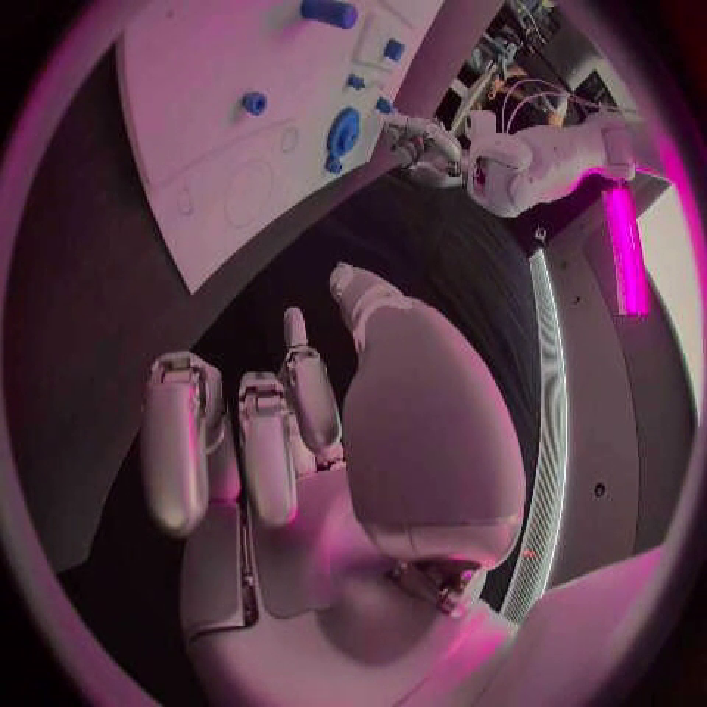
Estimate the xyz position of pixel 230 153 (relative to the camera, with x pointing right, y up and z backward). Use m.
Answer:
(-0.096, 0.131, -0.113)

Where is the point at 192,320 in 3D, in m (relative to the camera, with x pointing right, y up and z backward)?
(-0.194, 0.033, -0.200)

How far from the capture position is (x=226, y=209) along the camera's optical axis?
0.149m

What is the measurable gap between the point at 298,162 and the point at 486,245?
1.821m

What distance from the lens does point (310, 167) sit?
0.216 metres

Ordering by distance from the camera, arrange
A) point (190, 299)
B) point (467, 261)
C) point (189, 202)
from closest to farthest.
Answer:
point (189, 202) → point (190, 299) → point (467, 261)

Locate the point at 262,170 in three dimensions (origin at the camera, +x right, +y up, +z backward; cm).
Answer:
(-8.6, 14.8, -15.6)

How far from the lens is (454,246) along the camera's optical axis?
3.968 feet

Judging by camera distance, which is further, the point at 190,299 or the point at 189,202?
the point at 190,299

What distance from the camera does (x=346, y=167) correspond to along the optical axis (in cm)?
29.5

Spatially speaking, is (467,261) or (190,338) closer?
(190,338)

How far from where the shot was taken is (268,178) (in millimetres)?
171

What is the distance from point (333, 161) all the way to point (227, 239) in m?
0.173

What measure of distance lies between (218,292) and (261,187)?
0.399 feet

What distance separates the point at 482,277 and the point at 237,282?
159.2cm

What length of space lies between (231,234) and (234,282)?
3.13 inches

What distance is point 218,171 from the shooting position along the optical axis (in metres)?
0.115

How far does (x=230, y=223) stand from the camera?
0.165 metres

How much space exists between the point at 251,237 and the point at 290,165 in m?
0.084

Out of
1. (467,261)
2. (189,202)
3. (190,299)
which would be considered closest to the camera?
(189,202)

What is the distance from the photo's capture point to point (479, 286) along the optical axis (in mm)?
1226

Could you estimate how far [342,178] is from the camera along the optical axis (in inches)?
12.79
